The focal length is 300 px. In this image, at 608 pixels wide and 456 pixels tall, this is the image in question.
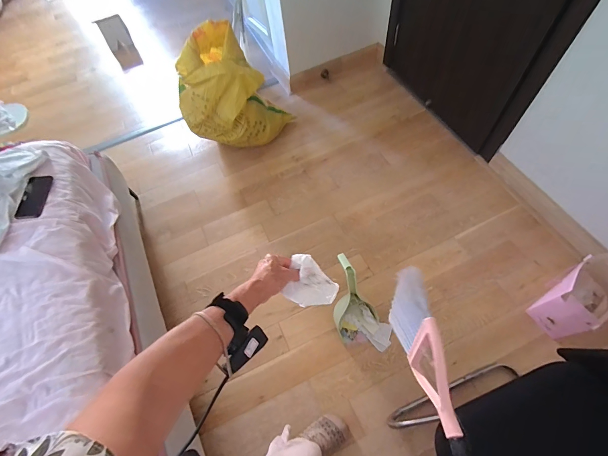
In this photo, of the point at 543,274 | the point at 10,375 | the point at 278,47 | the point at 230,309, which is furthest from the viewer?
the point at 278,47

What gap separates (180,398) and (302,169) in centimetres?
140.8

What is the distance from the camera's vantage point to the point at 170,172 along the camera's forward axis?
1668 mm

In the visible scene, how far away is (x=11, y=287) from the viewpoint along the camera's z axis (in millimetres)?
864

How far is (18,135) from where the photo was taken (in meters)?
1.796

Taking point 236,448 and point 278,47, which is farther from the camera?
point 278,47

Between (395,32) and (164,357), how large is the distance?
6.538 ft

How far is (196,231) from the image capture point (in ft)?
4.793

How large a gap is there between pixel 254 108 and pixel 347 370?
120.5 cm

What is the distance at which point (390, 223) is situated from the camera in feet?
4.627

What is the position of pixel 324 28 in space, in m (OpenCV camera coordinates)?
(0.120, -1.148, 1.765)

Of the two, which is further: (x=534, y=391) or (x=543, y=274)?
(x=543, y=274)

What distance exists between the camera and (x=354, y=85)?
186.3 centimetres

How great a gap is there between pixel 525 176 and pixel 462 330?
2.469 ft

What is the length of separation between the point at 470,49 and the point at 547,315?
114.1cm

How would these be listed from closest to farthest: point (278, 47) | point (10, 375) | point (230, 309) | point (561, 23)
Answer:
point (230, 309) < point (10, 375) < point (561, 23) < point (278, 47)

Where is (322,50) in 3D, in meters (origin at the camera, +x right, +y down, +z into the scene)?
(0.114, -1.070, 1.850)

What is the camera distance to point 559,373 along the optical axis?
983 millimetres

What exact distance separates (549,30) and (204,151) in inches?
61.68

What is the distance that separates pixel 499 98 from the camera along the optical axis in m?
1.302

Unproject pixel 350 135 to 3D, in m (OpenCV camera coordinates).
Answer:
(0.263, -0.522, 1.725)

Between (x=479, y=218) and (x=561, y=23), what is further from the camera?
(x=479, y=218)

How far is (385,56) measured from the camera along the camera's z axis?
187.2 centimetres
